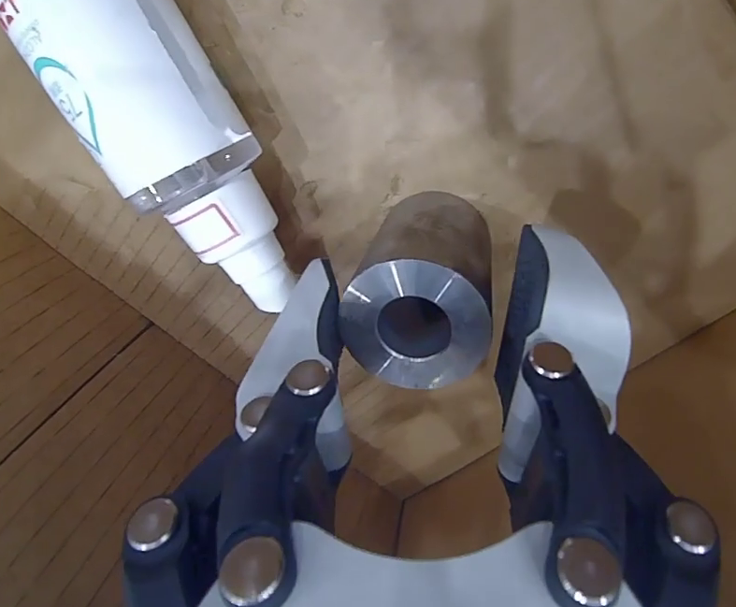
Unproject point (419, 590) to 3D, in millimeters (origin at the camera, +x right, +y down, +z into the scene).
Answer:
(6, 35, 59)

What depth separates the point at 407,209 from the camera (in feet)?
0.448

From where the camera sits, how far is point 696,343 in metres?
0.143

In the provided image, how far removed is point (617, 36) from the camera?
4.00 inches

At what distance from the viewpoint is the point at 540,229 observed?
0.105 meters

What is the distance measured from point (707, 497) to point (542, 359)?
83 mm

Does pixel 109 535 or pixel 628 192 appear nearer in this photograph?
pixel 628 192

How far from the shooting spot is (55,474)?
157mm

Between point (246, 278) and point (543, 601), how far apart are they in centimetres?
11.3

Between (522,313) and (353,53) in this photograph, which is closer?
(522,313)

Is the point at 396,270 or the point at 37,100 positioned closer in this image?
the point at 396,270

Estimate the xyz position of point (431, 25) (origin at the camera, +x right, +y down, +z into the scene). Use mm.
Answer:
(16, -75, 113)

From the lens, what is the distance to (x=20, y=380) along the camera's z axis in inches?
6.46

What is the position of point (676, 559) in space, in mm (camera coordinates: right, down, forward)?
(44, 38, 63)

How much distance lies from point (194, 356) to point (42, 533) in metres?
0.075

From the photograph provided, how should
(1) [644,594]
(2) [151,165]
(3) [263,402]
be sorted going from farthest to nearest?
(2) [151,165] > (3) [263,402] > (1) [644,594]

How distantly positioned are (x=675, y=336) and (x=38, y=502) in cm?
20.7

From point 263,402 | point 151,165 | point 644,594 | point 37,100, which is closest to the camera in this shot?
point 644,594

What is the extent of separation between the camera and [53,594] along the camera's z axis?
0.465 feet

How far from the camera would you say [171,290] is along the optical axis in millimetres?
189

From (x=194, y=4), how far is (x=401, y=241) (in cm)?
9.4

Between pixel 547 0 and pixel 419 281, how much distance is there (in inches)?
3.21

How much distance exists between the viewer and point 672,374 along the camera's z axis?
0.145 metres
